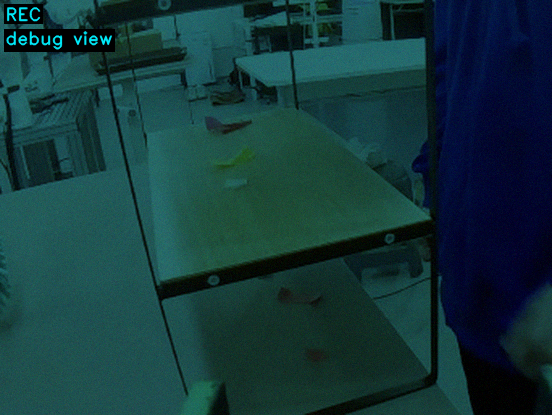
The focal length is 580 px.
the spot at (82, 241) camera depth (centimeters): 85
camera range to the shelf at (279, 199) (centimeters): 48
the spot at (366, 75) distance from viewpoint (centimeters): 187
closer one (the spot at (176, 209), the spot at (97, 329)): spot at (176, 209)
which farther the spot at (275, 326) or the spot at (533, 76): spot at (275, 326)
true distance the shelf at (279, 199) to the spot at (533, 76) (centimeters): 24
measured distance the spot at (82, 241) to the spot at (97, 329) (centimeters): 25
